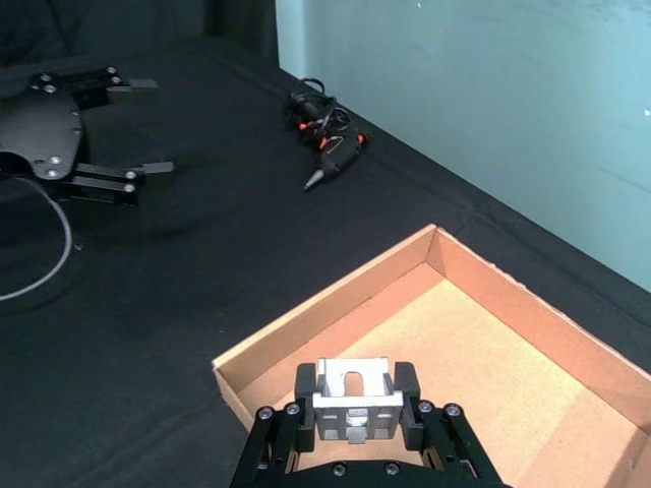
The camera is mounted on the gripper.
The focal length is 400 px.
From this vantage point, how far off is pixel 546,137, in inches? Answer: 24.3 in
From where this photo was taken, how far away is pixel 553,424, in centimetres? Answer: 25.5 cm
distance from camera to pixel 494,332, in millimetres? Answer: 300 mm
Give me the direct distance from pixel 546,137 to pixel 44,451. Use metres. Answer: 0.699 m
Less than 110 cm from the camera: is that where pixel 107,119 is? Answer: Yes
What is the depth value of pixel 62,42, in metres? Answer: 0.664 m
